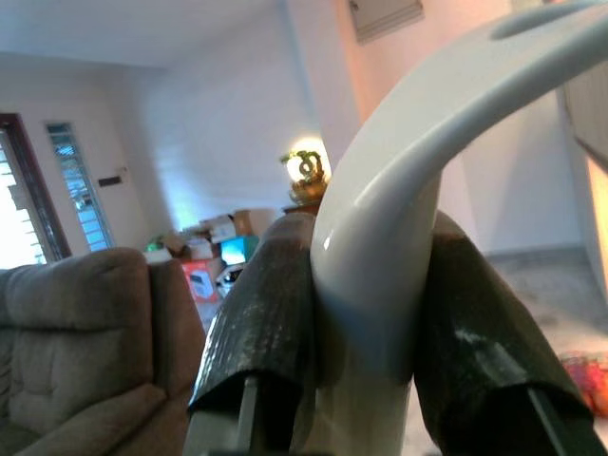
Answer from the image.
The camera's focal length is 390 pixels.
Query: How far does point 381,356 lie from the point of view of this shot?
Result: around 6.8 cm
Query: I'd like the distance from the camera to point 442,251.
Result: around 7.0 cm
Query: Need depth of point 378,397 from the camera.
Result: around 7.5 cm
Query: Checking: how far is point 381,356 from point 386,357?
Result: around 0.1 cm
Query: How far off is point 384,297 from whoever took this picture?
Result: around 6.2 cm
